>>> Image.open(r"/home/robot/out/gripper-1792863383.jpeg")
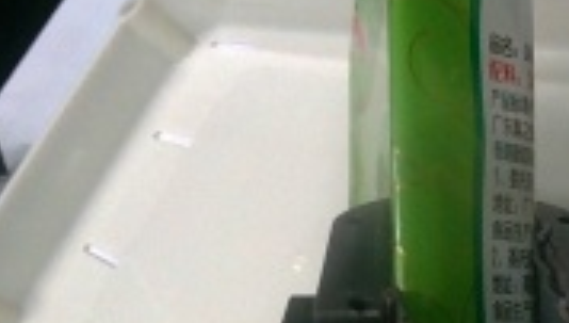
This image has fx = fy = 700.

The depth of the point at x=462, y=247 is 81 mm.
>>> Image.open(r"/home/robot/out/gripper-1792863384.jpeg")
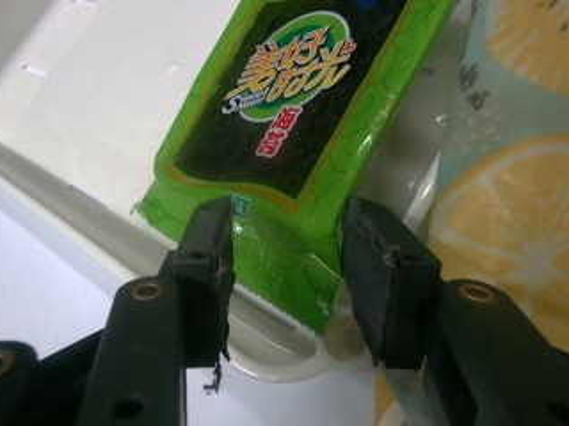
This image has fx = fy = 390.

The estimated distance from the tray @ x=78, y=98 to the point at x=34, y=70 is 62 mm.
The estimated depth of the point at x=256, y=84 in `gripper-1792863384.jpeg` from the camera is 152 mm.
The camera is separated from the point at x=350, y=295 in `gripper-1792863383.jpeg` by 82 mm.
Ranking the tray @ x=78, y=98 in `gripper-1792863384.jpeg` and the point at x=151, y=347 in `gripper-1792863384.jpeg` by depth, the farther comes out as the tray @ x=78, y=98 in `gripper-1792863384.jpeg`.
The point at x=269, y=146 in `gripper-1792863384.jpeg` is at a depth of 141 mm.
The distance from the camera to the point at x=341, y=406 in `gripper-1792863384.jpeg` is 138 mm.
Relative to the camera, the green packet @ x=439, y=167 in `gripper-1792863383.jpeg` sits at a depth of 83 mm.
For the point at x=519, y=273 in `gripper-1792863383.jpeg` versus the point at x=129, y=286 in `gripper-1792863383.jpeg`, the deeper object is the point at x=129, y=286 in `gripper-1792863383.jpeg`.
